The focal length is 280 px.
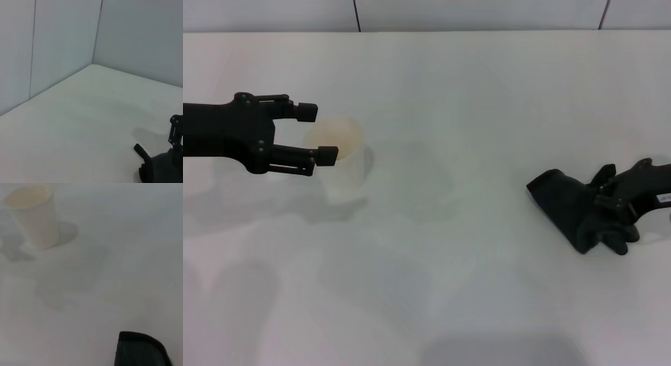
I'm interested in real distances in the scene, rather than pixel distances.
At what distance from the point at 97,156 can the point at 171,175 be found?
13.0cm

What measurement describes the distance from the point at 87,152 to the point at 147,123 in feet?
0.656

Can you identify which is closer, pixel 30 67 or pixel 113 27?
pixel 30 67

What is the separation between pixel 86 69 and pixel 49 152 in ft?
1.524

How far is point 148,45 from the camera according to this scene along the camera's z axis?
910 millimetres

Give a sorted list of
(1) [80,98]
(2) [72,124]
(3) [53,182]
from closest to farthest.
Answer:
1. (3) [53,182]
2. (2) [72,124]
3. (1) [80,98]

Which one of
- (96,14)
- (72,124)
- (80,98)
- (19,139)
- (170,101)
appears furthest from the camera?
(96,14)

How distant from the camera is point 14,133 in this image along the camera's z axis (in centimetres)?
54.2

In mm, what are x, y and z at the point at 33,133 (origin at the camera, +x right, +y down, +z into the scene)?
(-114, 83, 551)

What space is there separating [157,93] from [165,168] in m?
0.398

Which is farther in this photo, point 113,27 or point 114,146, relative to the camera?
point 113,27

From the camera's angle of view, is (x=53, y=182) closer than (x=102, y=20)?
Yes

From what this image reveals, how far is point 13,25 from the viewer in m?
0.546

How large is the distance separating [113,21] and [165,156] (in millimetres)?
555

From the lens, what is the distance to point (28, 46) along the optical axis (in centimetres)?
60.9

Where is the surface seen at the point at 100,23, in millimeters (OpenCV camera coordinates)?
(28, -225, 946)

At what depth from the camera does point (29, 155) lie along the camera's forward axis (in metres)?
0.490

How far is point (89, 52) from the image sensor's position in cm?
94.9

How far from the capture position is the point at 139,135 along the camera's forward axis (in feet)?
1.998

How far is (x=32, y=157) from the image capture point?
48.5 centimetres

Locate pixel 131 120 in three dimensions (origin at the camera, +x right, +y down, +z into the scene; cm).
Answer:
(9.4, 6.8, 66.5)

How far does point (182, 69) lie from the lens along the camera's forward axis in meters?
0.897

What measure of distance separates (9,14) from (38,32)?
11.0 centimetres
